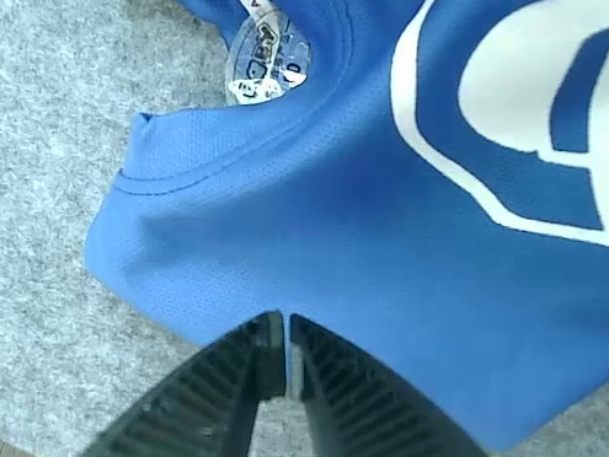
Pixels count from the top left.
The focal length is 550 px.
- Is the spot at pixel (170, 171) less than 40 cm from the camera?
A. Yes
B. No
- A
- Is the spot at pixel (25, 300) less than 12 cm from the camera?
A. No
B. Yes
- A
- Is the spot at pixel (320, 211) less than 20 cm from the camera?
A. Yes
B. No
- A
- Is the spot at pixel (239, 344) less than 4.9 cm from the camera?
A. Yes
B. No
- B
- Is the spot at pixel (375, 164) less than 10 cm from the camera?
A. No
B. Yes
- A
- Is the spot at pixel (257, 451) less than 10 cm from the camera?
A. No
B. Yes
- A
